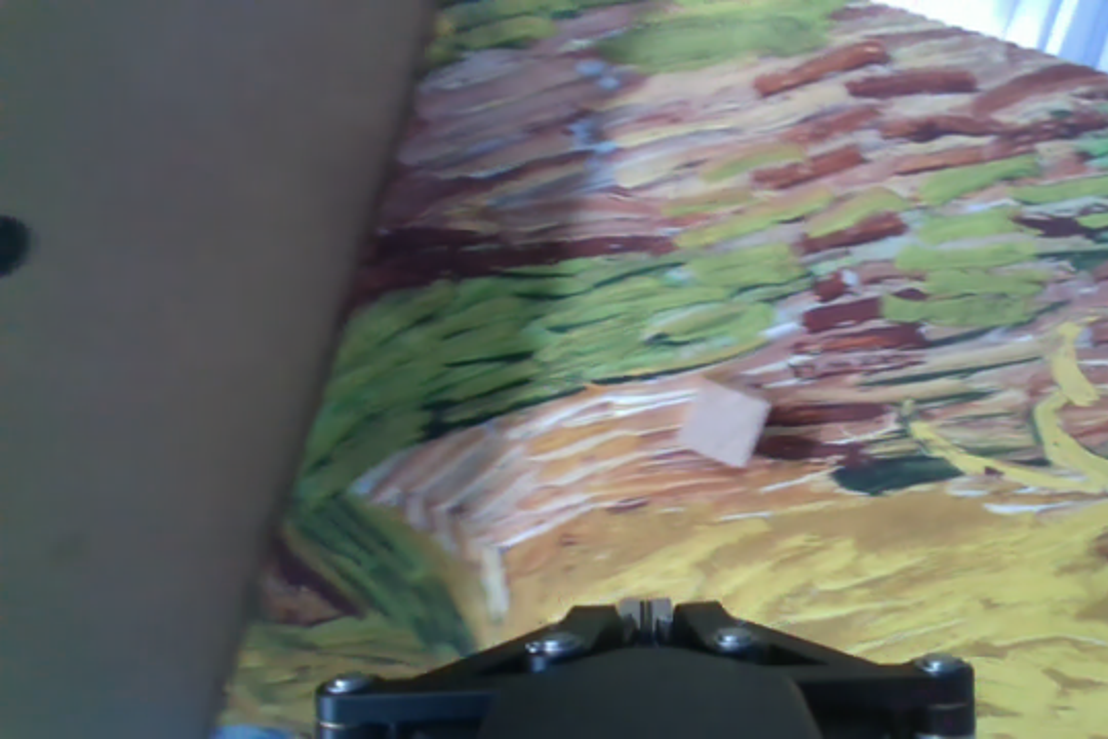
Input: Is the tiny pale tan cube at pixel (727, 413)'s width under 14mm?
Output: no
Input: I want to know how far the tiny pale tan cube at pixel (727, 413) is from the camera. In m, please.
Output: around 0.384m
